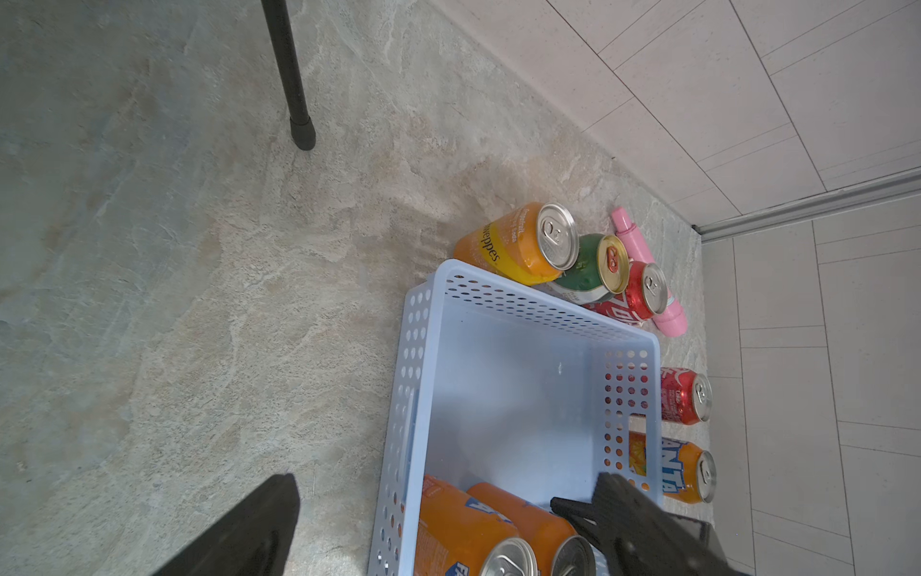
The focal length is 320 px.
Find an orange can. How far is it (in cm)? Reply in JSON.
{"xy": [525, 246], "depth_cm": 25.4}
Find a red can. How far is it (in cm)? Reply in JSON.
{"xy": [686, 387], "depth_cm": 37.6}
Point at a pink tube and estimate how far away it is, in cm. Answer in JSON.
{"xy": [676, 327], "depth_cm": 53.7}
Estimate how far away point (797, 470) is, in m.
0.58
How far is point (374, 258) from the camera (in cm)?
29.3
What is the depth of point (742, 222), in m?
0.70
